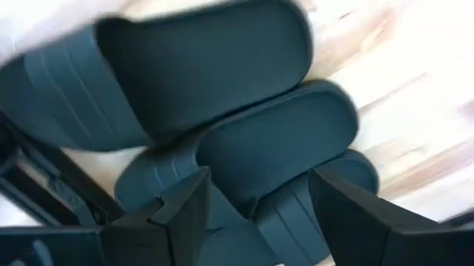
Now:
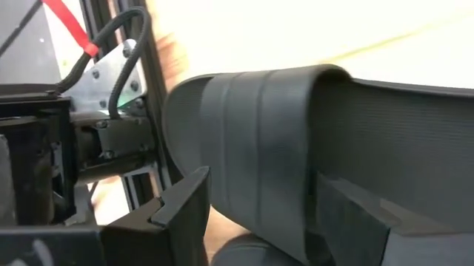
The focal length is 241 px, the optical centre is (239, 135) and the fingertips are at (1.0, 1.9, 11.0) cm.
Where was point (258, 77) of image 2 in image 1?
[61, 41]
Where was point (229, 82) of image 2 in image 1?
[42, 52]
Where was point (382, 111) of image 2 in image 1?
[161, 36]
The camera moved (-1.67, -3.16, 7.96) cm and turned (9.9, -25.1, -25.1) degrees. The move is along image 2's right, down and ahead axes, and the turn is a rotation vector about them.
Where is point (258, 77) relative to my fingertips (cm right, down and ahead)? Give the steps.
Same point in image 1: (61, 41)
Lens distortion: small, but there's too little parallax to triangulate reliably
Estimated depth ~ 12.1 cm
Right of the camera = (x - centre x) * depth / focal length = (258 - 239) * 12.1 / 241 = 1.0 cm
Down from the camera = (y - centre y) * depth / focal length = (77 - 135) * 12.1 / 241 = -2.9 cm
Offset = (right, down, depth) - fingertips = (1.0, -2.9, 12.1) - (1.0, 1.9, 11.0) = (0.0, -4.8, 1.1) cm
Is that point where the fingertips would close? no
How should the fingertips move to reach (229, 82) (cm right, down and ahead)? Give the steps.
Same point in image 1: (42, 52)
Lens distortion: small, but there's too little parallax to triangulate reliably
Estimated depth ~ 13.4 cm
Right of the camera = (x - centre x) * depth / focal length = (229 - 239) * 13.4 / 241 = -0.6 cm
Down from the camera = (y - centre y) * depth / focal length = (82 - 135) * 13.4 / 241 = -2.9 cm
Offset = (right, down, depth) - fingertips = (-0.6, -2.9, 13.4) - (1.0, 1.9, 11.0) = (-1.6, -4.8, 2.4) cm
Is that point where the fingertips would close? no
